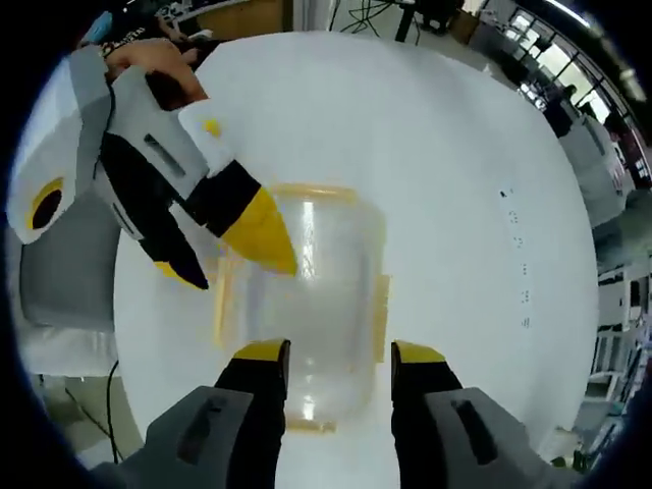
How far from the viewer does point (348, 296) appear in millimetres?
210

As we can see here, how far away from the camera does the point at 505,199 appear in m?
0.267

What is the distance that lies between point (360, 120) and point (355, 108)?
0.029 metres

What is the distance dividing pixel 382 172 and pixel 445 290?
0.523ft

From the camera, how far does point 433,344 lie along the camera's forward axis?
0.206m

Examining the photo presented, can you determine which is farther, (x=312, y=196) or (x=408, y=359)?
(x=312, y=196)

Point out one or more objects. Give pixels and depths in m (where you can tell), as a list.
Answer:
- clear container [307, 306]
- white table [459, 153]: 0.275 m

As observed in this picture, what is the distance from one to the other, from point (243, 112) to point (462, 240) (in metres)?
0.353

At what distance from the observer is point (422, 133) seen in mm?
274

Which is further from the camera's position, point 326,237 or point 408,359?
point 326,237

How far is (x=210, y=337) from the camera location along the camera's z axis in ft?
0.607

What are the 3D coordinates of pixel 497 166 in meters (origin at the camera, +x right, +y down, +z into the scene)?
(0.290, -0.145, 0.283)

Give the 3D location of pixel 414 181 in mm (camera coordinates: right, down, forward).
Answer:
(100, -83, 250)

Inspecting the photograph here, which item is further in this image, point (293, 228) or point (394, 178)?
point (394, 178)

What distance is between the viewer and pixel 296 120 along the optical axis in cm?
25.6

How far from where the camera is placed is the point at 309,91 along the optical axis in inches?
10.82

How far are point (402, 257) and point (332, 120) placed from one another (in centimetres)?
20.4

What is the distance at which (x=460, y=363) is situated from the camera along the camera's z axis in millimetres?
202
